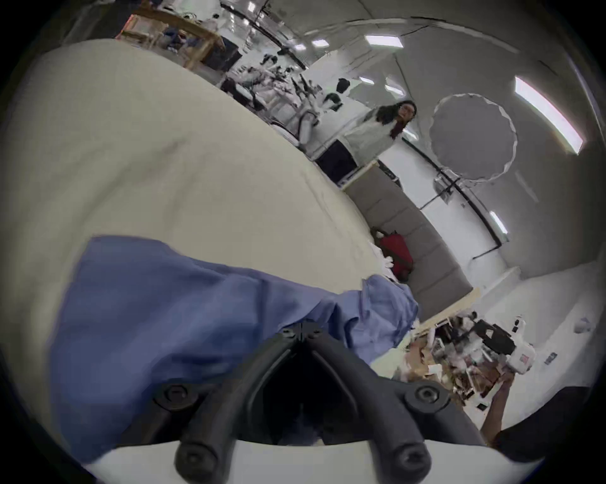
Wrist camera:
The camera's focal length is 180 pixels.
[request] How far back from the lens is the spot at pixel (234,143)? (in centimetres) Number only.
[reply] 30.1
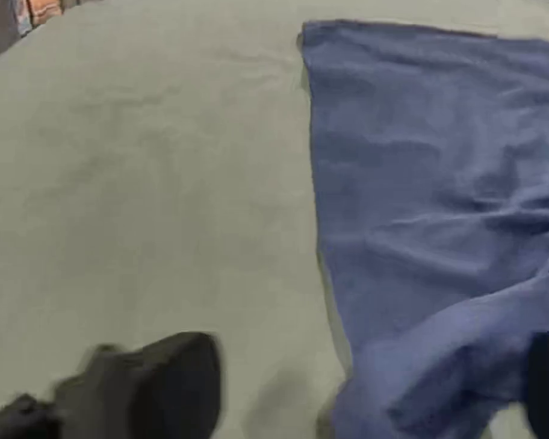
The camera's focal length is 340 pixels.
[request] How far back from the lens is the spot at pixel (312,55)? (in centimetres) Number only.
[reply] 27.9
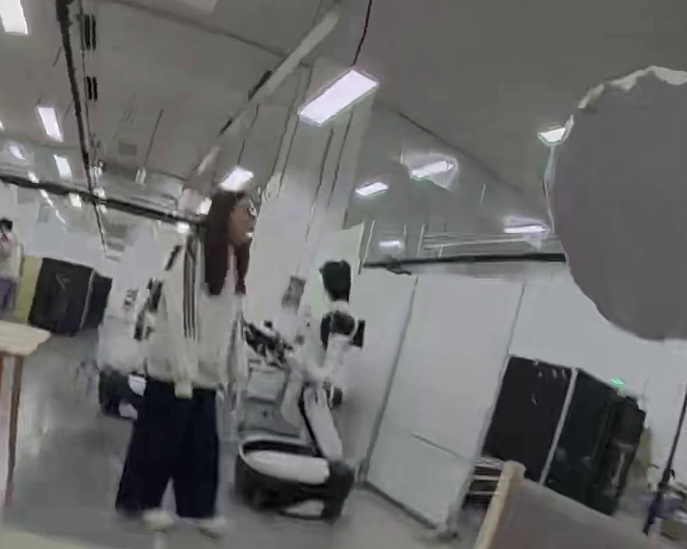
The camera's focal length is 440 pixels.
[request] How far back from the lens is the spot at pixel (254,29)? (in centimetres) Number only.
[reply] 544.1
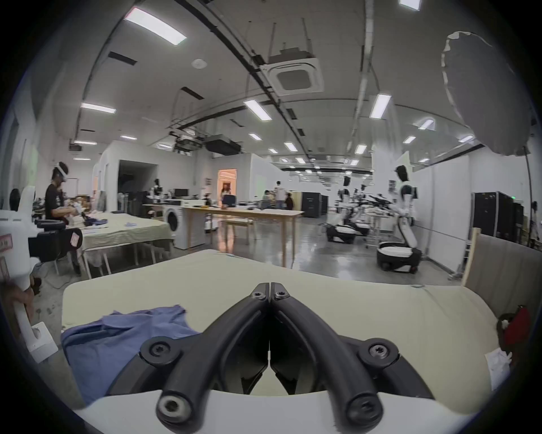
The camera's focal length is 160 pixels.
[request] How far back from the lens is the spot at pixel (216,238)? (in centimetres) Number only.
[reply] 345.2
